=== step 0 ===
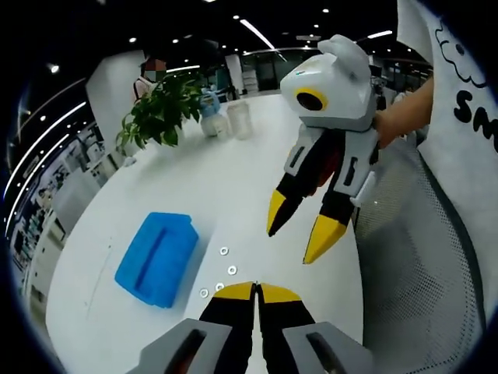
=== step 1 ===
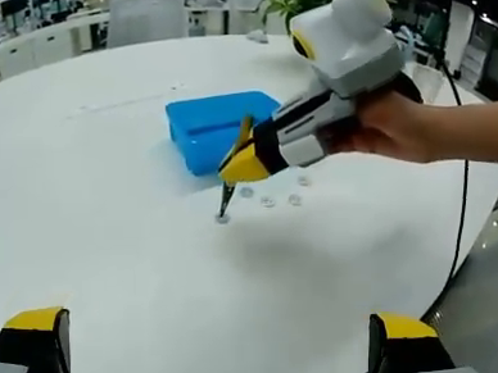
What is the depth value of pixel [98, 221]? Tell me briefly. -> Estimated at 0.272 m.
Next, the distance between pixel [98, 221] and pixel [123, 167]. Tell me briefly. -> I get 0.099 m.
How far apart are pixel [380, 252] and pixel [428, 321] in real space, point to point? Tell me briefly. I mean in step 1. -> Looks like 0.101 m.
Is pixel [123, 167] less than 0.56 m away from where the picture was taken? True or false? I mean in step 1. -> True.
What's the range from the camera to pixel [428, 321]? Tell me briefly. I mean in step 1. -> I'd estimate 0.216 m.
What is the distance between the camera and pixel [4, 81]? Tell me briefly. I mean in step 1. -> I'd say 0.636 m.
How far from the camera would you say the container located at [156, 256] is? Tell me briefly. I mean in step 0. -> Maybe 0.276 m.
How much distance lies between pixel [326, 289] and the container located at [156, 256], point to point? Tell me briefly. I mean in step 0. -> ~0.314 m
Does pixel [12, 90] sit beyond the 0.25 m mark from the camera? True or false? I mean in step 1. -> True.
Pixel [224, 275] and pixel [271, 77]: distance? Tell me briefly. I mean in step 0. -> ~5.829 m
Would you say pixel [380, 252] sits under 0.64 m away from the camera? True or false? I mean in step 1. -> True.
